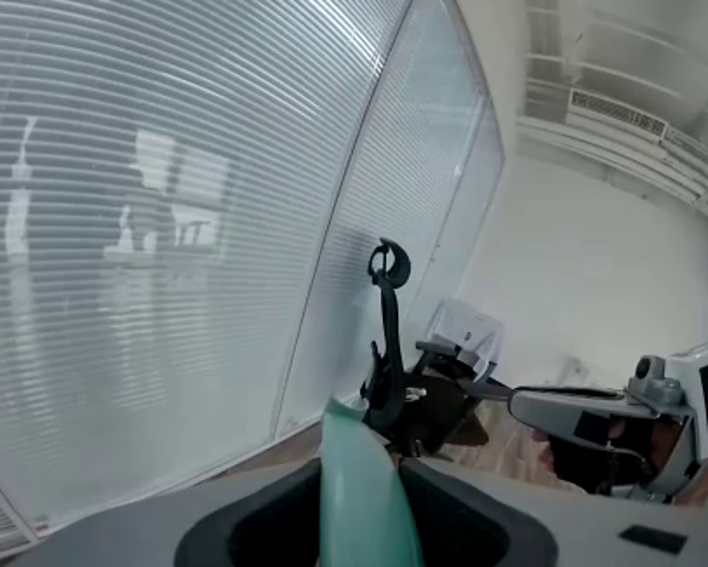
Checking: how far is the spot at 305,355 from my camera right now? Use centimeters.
112.4 cm
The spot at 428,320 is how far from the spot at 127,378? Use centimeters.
227.4 cm
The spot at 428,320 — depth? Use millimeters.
2396 mm
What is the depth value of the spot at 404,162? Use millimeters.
1185 mm
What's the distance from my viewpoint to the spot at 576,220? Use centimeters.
234.2 cm
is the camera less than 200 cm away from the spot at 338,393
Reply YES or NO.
YES
